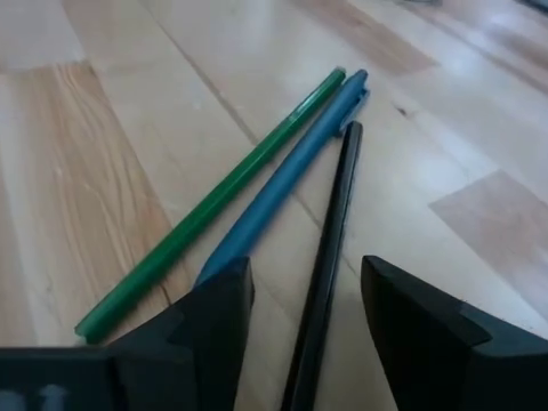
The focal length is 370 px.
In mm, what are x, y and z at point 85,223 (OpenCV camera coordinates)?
(-50, 5, 97)

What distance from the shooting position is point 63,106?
0.123 m

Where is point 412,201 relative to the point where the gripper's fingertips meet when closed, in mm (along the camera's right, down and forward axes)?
(34, -21, 4)

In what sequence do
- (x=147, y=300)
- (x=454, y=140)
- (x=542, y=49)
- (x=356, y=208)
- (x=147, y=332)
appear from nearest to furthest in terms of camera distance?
1. (x=147, y=332)
2. (x=147, y=300)
3. (x=356, y=208)
4. (x=454, y=140)
5. (x=542, y=49)

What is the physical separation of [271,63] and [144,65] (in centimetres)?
4.9

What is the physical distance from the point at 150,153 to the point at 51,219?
0.032 metres

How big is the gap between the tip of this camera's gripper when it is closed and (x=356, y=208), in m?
0.025

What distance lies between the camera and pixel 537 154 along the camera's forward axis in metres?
0.137

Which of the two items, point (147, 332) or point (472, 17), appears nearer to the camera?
point (147, 332)

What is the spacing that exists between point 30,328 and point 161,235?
0.035 metres

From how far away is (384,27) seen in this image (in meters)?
0.179

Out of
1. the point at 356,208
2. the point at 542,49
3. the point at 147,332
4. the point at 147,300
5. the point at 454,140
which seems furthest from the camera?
the point at 542,49

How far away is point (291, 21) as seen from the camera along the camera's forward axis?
17.0 cm

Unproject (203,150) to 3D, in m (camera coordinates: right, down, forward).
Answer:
(-0.022, -0.017, 0.114)

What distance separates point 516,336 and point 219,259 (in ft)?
0.201

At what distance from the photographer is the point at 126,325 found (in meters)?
0.081

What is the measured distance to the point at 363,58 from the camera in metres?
0.160

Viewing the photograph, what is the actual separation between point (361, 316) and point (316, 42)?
12.2 cm

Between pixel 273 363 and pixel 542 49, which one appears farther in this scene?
pixel 542 49

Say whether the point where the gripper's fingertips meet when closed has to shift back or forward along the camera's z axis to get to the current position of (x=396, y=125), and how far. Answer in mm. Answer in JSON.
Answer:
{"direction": "forward", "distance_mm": 26}

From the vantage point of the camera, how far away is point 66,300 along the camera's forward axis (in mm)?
84

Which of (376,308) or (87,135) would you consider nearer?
(376,308)

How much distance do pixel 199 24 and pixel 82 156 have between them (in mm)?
84

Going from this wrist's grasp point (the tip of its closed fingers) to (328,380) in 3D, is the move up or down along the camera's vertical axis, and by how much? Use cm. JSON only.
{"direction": "down", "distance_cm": 1.8}

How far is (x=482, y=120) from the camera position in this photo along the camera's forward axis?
5.67 inches

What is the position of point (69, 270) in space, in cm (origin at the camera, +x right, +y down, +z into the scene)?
(-5.0, 1.6, 8.9)

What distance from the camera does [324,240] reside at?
9.8 centimetres
